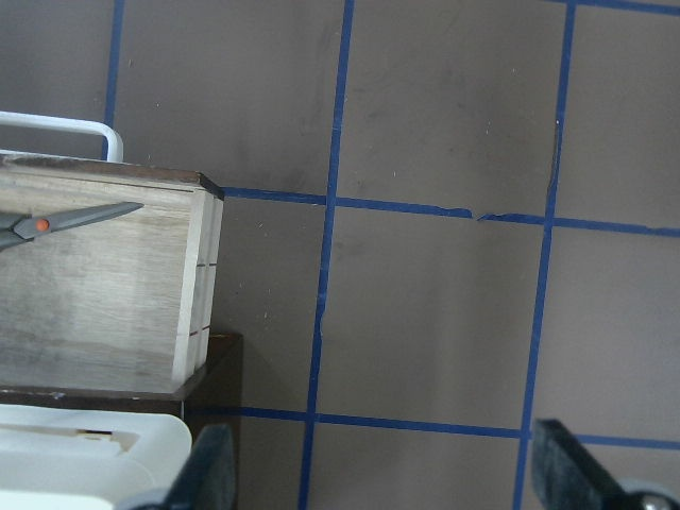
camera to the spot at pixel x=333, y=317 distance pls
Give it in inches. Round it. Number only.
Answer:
21
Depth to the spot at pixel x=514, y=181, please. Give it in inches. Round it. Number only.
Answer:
21
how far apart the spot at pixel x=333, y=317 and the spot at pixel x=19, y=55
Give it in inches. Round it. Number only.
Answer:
17
